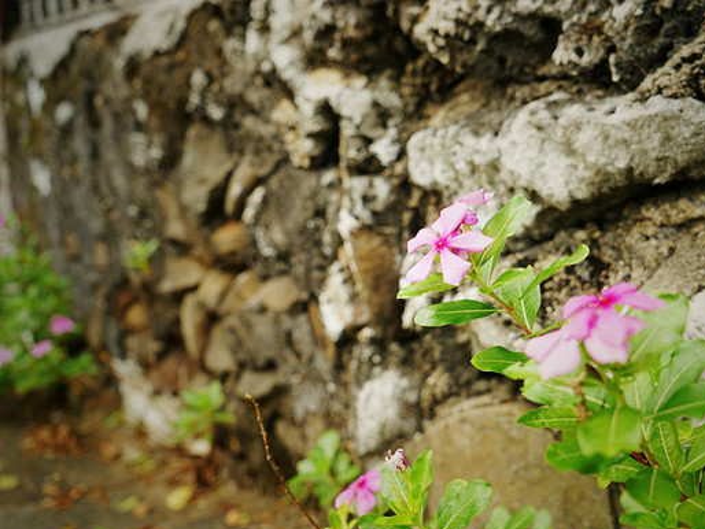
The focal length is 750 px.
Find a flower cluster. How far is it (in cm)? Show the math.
Position in the image: (591, 330)
Edge pixels: (538, 362), (656, 298)
Size in the image = √((656 − 538)² + (362 − 298)²) = 134 px
Real size ≈ 6.0 cm
Distance = focal length × real size / size in the image = 750 × 6.0 / 134 = 33.6 cm
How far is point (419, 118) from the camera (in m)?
0.665
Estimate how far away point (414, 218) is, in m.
0.660
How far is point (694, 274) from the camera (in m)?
0.505
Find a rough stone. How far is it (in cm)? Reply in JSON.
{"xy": [572, 150], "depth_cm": 52.8}
